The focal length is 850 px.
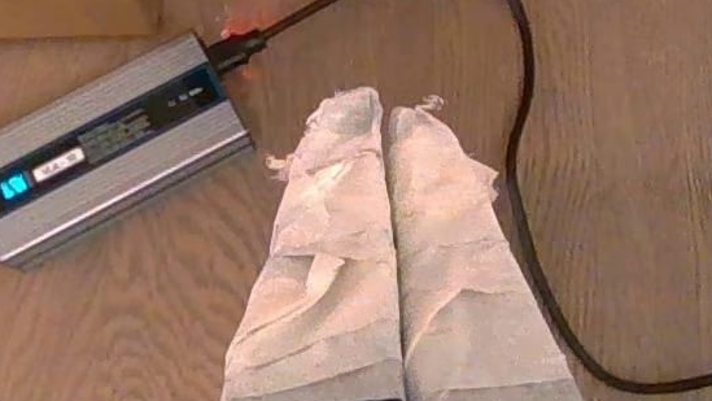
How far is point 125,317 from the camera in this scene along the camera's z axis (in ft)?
2.28

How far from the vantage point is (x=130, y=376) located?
0.69 m

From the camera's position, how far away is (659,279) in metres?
0.70

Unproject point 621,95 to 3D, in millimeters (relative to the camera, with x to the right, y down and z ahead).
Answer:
(224, -90, 734)

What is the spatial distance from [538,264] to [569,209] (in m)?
0.06

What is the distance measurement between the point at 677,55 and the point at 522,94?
0.14 meters

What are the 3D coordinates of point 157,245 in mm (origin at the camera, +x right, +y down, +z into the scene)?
(-169, 38, 709)

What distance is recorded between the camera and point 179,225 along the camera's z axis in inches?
28.02

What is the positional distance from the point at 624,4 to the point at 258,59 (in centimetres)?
32.5

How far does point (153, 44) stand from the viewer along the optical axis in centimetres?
74.6

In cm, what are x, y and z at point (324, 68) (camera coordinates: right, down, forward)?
(-2.9, -11.7, 74.0)

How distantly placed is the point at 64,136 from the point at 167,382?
21.7cm

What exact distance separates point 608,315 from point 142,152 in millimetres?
396

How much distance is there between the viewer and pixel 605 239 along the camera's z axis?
70.7cm

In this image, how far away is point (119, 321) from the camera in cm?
69.4

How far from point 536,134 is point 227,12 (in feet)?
0.96

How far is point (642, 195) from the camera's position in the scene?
2.344 feet

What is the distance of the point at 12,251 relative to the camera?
654 mm
